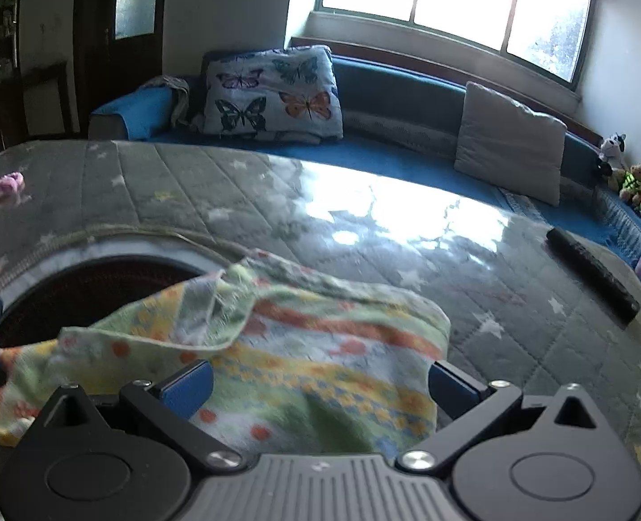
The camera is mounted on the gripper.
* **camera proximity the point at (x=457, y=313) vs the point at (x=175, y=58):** the point at (x=457, y=313)
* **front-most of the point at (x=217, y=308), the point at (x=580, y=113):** the point at (x=217, y=308)
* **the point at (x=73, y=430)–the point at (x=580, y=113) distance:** 111.4 inches
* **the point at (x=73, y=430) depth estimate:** 2.0 inches
